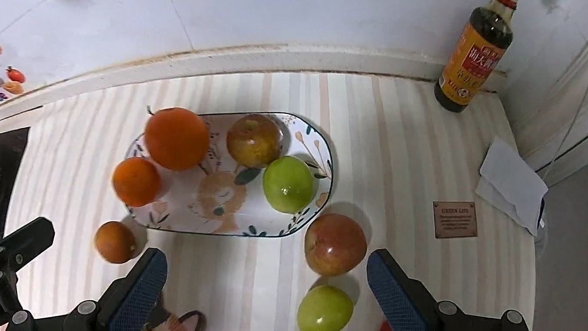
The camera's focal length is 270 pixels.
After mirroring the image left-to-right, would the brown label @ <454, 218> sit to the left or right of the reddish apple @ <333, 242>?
left
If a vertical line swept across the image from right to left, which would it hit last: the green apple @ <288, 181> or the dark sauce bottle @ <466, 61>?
the green apple
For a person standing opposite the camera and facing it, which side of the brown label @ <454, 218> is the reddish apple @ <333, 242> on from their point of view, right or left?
right
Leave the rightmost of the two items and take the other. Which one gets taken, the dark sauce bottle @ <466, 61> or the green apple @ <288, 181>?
the green apple
